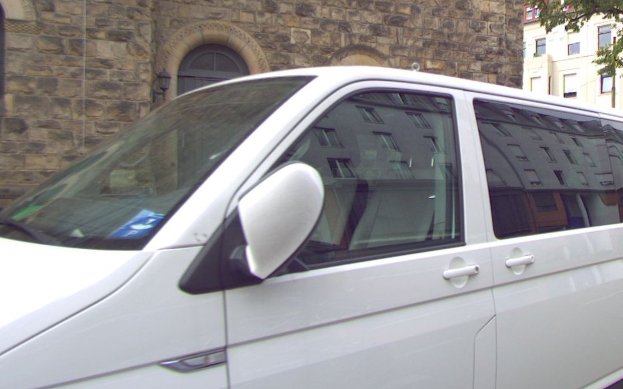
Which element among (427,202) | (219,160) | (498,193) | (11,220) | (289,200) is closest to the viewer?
(219,160)

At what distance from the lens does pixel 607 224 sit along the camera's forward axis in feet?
8.92

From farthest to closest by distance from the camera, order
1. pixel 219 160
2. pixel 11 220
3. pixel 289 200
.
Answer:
1. pixel 289 200
2. pixel 11 220
3. pixel 219 160

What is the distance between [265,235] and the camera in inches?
134

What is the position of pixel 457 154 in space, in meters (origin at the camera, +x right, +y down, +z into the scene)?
(0.58, -0.15, 2.20)

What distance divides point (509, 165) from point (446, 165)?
0.86ft

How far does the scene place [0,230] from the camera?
1742mm

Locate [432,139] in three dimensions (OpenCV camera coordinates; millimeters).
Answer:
(496, -217, 2282)

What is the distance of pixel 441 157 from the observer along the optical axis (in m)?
2.28

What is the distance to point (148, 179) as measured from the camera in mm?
1734

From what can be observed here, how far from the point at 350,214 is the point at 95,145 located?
1.29 metres

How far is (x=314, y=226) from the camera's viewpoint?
10.0 ft

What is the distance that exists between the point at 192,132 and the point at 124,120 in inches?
45.9

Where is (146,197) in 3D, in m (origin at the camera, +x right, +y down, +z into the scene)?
(-0.45, 0.01, 1.66)

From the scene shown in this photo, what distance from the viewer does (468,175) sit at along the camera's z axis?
7.29ft

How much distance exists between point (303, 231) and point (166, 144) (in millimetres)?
1310

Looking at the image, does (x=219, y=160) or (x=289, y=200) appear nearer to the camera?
(x=219, y=160)

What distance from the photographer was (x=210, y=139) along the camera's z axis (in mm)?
1680

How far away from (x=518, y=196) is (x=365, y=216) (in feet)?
2.33

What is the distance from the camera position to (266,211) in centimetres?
340

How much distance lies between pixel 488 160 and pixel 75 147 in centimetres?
197

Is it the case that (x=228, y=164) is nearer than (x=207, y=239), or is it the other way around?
(x=228, y=164)

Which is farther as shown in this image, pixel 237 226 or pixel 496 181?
pixel 237 226
